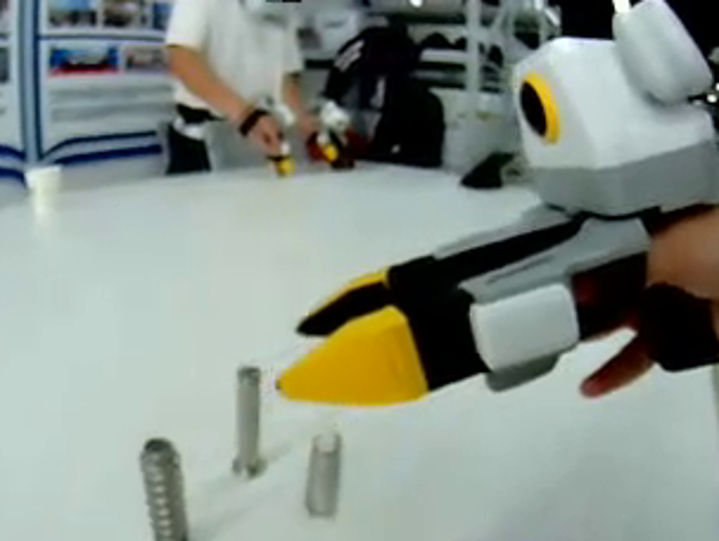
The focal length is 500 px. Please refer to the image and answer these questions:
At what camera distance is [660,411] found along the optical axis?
13.00 inches

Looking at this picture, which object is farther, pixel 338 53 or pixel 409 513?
pixel 338 53

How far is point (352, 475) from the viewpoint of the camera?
244 mm

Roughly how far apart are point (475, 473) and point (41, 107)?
7.598 feet

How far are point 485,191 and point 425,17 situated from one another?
281.8 centimetres

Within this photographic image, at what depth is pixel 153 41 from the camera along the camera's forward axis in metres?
2.264

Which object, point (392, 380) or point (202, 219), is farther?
point (202, 219)

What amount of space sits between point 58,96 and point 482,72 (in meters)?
2.060

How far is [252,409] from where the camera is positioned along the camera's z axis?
224 mm

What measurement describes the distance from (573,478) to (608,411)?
0.094 metres

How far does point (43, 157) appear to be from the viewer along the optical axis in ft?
6.274

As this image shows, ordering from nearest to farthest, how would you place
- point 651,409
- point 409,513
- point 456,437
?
point 409,513, point 456,437, point 651,409

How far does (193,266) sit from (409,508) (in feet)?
1.327

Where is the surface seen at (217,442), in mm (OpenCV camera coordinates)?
(-76, 95, 257)

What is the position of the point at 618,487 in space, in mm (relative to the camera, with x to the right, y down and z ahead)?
(158, 117, 246)

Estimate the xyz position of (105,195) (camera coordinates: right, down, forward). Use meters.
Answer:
(-0.535, -0.173, 0.975)

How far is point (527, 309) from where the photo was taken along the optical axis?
5.91 inches

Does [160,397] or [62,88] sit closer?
[160,397]

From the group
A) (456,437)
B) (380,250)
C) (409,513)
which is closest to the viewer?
(409,513)

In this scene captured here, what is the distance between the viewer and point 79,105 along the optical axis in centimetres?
200.9

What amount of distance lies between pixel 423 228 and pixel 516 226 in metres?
0.607

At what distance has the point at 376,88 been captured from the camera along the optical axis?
2540 millimetres

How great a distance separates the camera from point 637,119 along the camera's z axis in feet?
0.486
